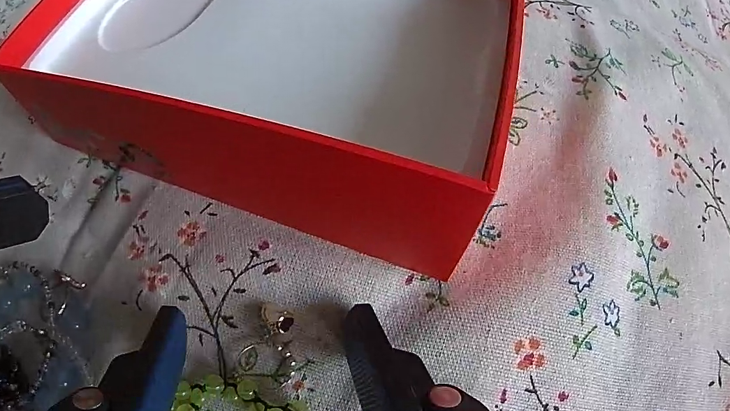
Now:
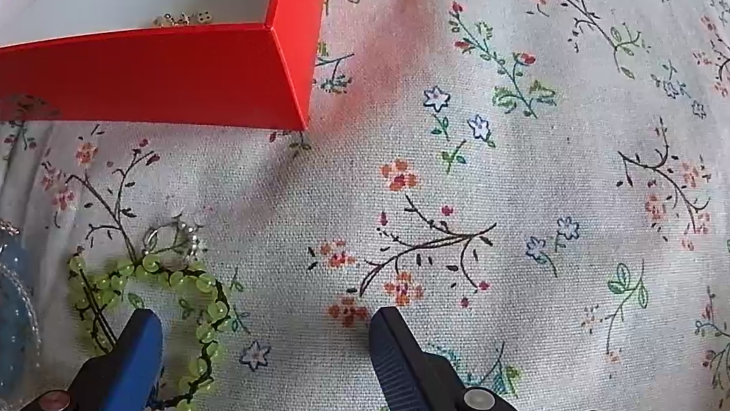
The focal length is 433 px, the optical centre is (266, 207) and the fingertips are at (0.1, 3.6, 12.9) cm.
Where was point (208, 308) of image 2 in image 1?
out of view
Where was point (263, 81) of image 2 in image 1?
[436, 229]
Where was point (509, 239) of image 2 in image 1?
out of view
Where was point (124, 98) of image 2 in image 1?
[260, 191]
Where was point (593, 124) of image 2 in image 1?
[703, 320]
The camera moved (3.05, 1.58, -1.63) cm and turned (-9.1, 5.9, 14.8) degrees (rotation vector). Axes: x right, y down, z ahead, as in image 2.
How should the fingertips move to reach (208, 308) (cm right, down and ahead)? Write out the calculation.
Same point in image 1: out of view, so can't triangulate
Depth by eye: about 13.3 cm
Right of the camera = (x - centre x) * depth / focal length = (208 - 266) * 13.3 / 433 = -1.8 cm
Down from the camera = (y - centre y) * depth / focal length = (308 - 207) * 13.3 / 433 = 3.1 cm
Offset = (right, down, depth) - fingertips = (-1.8, 3.1, 13.3) - (0.1, 3.6, 12.9) = (-1.9, -0.5, 0.4) cm
Would the fingertips close on that exact spot? yes
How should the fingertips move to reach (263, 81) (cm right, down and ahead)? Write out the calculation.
Same point in image 1: (436, 229)
Lens distortion: too large to triangulate
Depth by eye: about 11.4 cm
Right of the camera = (x - centre x) * depth / focal length = (263 - 266) * 11.4 / 433 = -0.1 cm
Down from the camera = (y - centre y) * depth / focal length = (81 - 207) * 11.4 / 433 = -3.3 cm
Offset = (right, down, depth) - fingertips = (-0.1, -3.3, 11.4) - (0.1, 3.6, 12.9) = (-0.2, -6.9, -1.5) cm
Would the fingertips close on that exact spot? no
